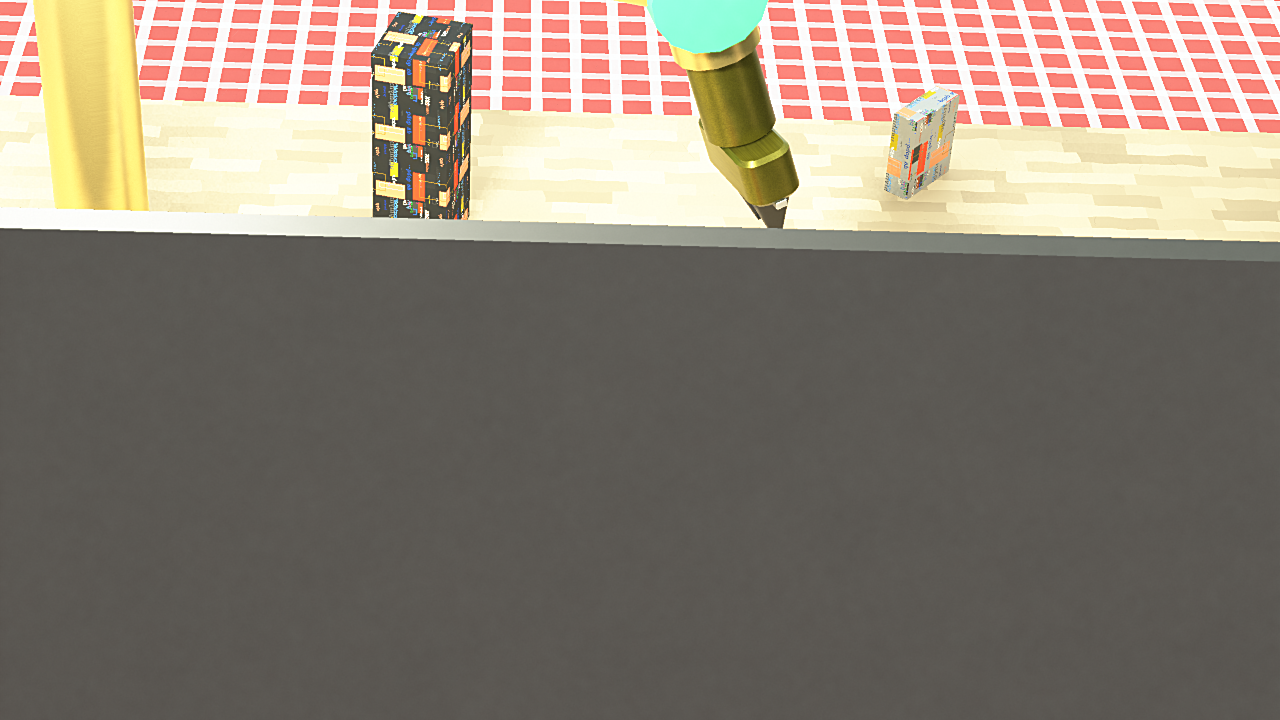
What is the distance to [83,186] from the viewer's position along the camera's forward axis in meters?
1.91

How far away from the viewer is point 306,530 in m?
1.52

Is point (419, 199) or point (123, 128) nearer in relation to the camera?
point (123, 128)

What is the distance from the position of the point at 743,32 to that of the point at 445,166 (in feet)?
1.22

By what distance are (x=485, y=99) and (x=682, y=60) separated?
1.72 meters

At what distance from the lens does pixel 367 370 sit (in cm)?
145.5

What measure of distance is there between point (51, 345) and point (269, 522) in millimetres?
173

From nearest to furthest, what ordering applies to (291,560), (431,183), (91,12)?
1. (291,560)
2. (91,12)
3. (431,183)

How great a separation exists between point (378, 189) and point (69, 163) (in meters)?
0.41

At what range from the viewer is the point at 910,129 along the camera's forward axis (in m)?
2.37

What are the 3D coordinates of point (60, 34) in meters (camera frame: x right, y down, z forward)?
(-0.414, -0.232, 1.830)

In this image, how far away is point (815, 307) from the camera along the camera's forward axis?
143.9cm

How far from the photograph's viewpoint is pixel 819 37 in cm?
389.8

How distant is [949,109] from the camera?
240.1cm

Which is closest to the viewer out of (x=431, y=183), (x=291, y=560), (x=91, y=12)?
(x=291, y=560)

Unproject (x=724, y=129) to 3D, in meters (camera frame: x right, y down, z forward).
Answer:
(0.067, -0.183, 2.035)

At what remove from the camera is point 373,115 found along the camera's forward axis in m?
2.22

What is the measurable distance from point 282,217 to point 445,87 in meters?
0.79

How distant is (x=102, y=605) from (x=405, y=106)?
2.482 feet

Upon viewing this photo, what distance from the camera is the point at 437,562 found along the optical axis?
5.063ft

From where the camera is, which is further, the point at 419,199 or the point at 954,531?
the point at 419,199

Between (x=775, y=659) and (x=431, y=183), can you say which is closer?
(x=775, y=659)

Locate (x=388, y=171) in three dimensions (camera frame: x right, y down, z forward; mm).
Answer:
(-221, -165, 2249)
